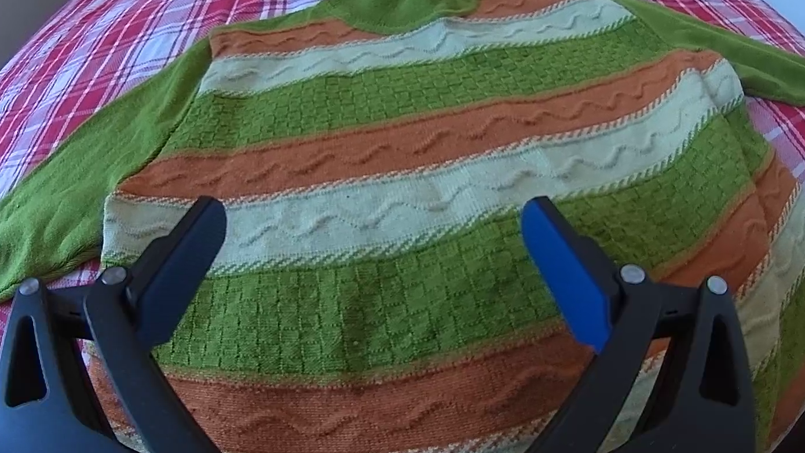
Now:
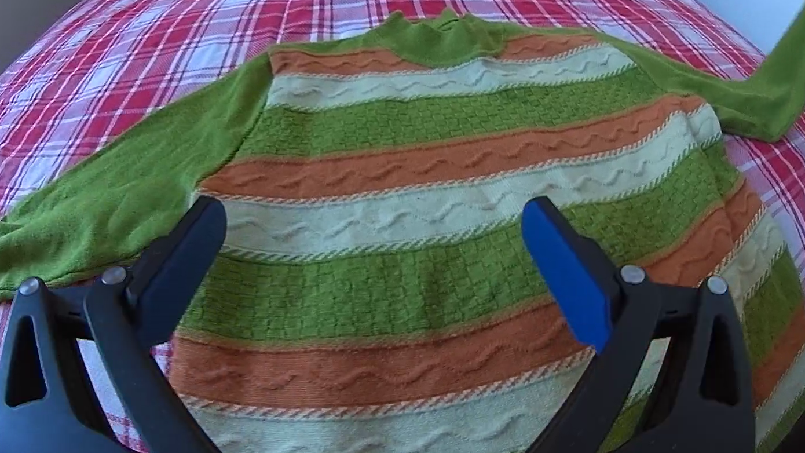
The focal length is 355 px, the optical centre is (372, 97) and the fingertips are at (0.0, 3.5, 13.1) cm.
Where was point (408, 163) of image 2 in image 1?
[343, 151]
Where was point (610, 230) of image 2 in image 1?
[607, 236]
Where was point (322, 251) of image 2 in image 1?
[233, 263]
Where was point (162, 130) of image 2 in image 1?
[102, 130]
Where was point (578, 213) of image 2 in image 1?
[565, 212]
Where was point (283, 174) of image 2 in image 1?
[204, 170]
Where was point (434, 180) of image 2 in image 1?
[371, 172]
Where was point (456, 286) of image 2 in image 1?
[387, 316]
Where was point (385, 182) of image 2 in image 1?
[313, 177]
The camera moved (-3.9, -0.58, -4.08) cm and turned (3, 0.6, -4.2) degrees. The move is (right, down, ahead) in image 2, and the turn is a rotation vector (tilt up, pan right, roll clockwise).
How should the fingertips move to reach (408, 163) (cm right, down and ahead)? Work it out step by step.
Same point in image 1: (343, 151)
Lens distortion: small
Without the rotation = (343, 151) rotated by (-3, -0.6, 4.2) degrees = (334, 168)
Shift in x = 334 - 408 = -74 px
Pixels from centre = 334 - 372 = -38 px
Depth = (focal length * move right - pixels from centre * move ahead) / shift = (355 * (-3.9) - (-38) * (-4.08)) / (-74) = (-1384.5 - 155.04) / (-74) = -1539.54 / (-74) = 20.8 cm
Right of the camera = (x - centre x) * depth / focal length = (408 - 372) * 20.8 / 355 = 2.1 cm
Down from the camera = (y - centre y) * depth / focal length = (163 - 97) * 20.8 / 355 = 3.9 cm
Offset = (right, down, depth) - fingertips = (2.1, 3.9, 20.8) - (0.0, 3.5, 13.1) = (2.1, 0.4, 7.7) cm
Would the fingertips close on that exact spot? no
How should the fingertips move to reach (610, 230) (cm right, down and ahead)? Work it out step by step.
Same point in image 1: (607, 236)
Lens distortion: too large to triangulate
Estimated depth: about 14.1 cm
Right of the camera: about 12.1 cm
Down from the camera: about 6.7 cm
Offset = (right, down, depth) - fingertips = (12.1, 6.7, 14.1) - (0.0, 3.5, 13.1) = (12.1, 3.2, 1.0) cm
Would the fingertips close on that exact spot? no
